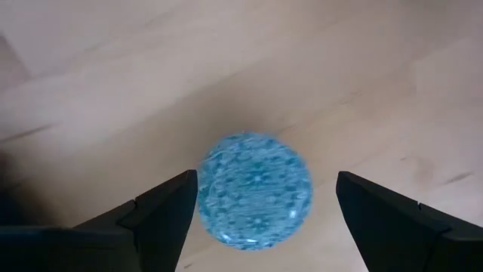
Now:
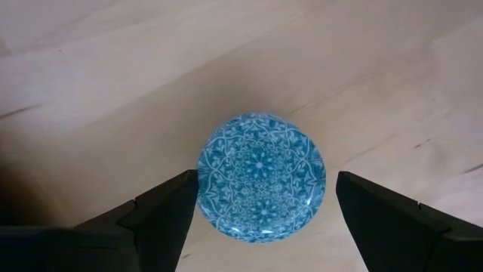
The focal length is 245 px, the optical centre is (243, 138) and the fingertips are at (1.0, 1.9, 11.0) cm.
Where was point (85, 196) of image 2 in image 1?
[92, 209]
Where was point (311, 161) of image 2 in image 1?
[301, 177]
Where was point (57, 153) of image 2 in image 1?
[69, 169]
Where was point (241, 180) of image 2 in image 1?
[240, 191]
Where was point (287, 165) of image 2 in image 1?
[280, 179]
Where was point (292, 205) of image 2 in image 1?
[283, 215]
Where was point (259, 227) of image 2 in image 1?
[252, 234]
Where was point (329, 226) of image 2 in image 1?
[315, 234]
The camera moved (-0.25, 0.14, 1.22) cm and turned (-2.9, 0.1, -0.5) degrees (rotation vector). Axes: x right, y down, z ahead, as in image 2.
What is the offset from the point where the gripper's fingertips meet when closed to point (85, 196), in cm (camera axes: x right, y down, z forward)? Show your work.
Match in image 1: (92, 209)
Lens distortion: small
Corrected for the turn = (92, 209) rotated by (2.9, -0.1, 0.5) degrees = (93, 195)
Disparity in x = 93 − 85 = 8 px, too small to triangulate
Depth by eye ≈ 14.1 cm
Right of the camera = (x − centre x) × depth ÷ focal length = (85 − 243) × 14.1 ÷ 245 = -9.1 cm
Down from the camera = (y − centre y) × depth ÷ focal length = (196 − 138) × 14.1 ÷ 245 = 3.3 cm
From the fingertips = (right, down, depth) − fingertips = (-9.1, 3.3, 14.1) − (1.0, 1.9, 11.0) = (-10.1, 1.4, 3.1) cm
Between the fingers? no
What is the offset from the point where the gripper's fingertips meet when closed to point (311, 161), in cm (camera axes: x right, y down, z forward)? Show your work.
Match in image 1: (301, 177)
Lens distortion: small
Corrected for the turn = (301, 177) rotated by (2.9, -0.1, 0.5) degrees = (300, 165)
Disparity in x = 300 − 311 = -11 px
Pixels from centre = 300 − 243 = 57 px
Depth = (focal length × move right − pixels from centre × move ahead) ÷ disparity = (245 × (-0.25) − 57 × 1.22) ÷ (-11) = (-61.25 − 69.54) ÷ (-11) = -130.79 ÷ (-11) = 11.9 cm
Right of the camera = (x − centre x) × depth ÷ focal length = (311 − 243) × 11.9 ÷ 245 = 3.3 cm
Down from the camera = (y − centre y) × depth ÷ focal length = (161 − 138) × 11.9 ÷ 245 = 1.1 cm
From the fingertips = (right, down, depth) − fingertips = (3.3, 1.1, 11.9) − (1.0, 1.9, 11.0) = (2.3, -0.8, 0.9) cm
Between the fingers? maybe
